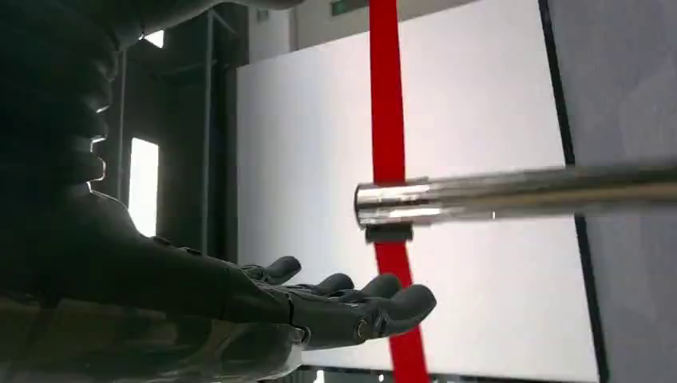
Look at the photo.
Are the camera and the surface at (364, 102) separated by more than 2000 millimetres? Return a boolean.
true

